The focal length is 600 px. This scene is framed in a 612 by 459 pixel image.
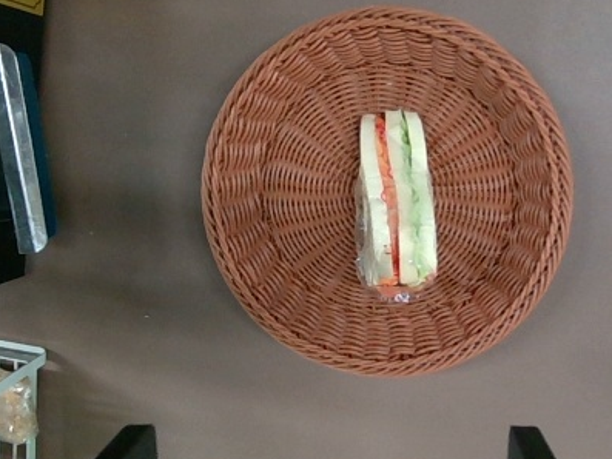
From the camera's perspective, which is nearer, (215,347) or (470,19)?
(470,19)

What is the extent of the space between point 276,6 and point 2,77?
0.212m

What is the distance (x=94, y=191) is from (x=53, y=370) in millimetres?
191

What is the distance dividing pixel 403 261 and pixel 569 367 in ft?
0.732

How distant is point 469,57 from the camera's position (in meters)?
0.439

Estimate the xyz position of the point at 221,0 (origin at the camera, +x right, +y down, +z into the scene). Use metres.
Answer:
(-0.070, -0.192, 0.518)

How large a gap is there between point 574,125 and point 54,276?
19.52 inches

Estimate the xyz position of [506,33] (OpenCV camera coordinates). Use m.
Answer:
(0.163, -0.160, 0.472)

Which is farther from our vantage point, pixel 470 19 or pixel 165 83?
pixel 165 83

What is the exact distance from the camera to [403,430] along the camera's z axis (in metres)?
0.560

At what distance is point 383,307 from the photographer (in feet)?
1.725

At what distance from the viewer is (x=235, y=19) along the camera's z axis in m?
0.519

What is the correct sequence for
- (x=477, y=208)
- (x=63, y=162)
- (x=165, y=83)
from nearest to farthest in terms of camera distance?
(x=477, y=208), (x=165, y=83), (x=63, y=162)

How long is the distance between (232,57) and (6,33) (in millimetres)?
169

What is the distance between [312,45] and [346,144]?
0.278ft

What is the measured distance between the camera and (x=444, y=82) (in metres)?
0.479

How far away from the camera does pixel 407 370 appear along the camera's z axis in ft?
1.600

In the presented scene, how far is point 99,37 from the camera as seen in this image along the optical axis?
0.547 meters

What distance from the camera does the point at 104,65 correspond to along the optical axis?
55.1 centimetres

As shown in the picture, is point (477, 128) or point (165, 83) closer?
point (477, 128)

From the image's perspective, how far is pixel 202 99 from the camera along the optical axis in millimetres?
538

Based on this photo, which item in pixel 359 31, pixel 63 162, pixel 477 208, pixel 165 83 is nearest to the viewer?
pixel 359 31

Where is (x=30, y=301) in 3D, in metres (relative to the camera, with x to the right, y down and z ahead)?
(-0.265, 0.070, 0.615)
